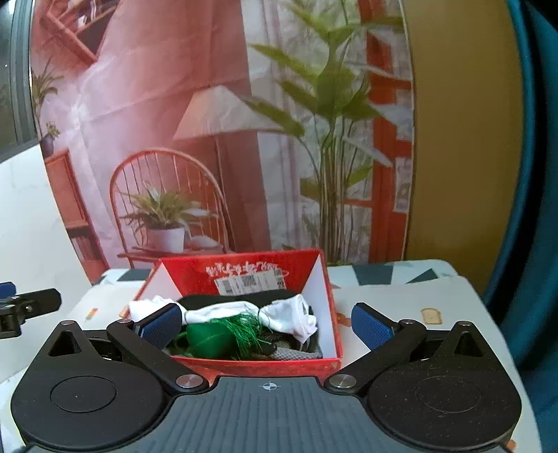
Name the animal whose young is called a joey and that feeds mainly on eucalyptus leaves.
The koala
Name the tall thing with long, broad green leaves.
It is a leafy plant.
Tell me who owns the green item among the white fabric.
I can't tell from the photo who owns it.
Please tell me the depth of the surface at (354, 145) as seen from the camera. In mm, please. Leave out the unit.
583
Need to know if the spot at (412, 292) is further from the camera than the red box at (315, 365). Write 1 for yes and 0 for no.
1
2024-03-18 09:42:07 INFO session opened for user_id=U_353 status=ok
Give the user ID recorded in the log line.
U_353
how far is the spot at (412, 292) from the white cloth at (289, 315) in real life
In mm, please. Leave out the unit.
335
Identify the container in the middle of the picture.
A red box
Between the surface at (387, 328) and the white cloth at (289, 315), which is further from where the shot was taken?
white cloth at (289, 315)
